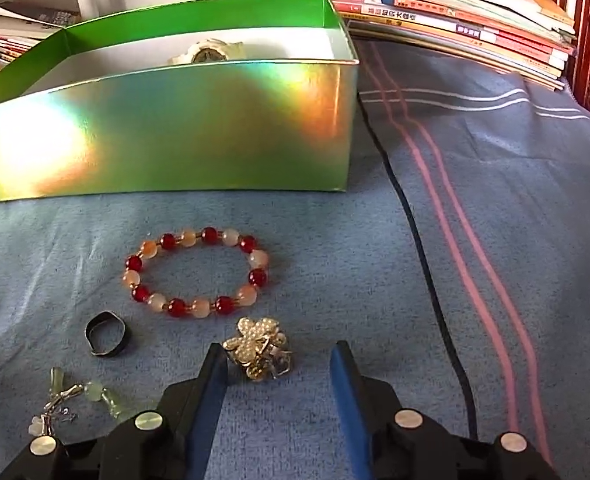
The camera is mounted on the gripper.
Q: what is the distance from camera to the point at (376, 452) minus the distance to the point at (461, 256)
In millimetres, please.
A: -98
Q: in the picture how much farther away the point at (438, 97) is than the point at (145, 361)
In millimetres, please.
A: 141
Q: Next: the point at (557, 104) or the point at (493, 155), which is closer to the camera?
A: point at (493, 155)
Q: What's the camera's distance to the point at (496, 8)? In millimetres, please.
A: 281
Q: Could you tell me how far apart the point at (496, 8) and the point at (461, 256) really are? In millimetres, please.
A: 315
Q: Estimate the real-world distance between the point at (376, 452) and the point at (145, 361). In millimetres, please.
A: 98
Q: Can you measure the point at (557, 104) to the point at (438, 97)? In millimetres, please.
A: 181
